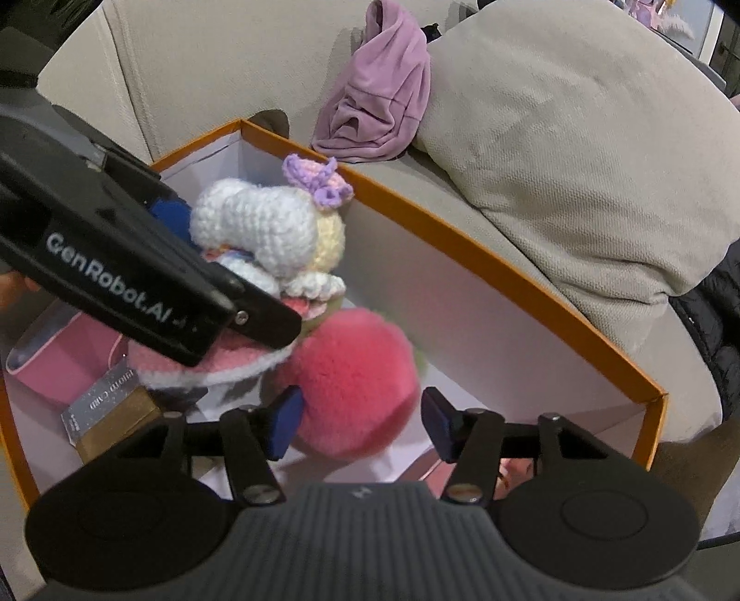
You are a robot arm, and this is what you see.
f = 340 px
The z-distance from the camera to the spot at <283, 100> is 327mm.
Depth comparison of the spot at <245, 440> and the spot at <156, 121>: the farther is the spot at <156, 121>.
The distance between the camera and the spot at <466, 26> comes out to 274mm.
The estimated depth of the spot at <504, 281> from the camera is 147mm.
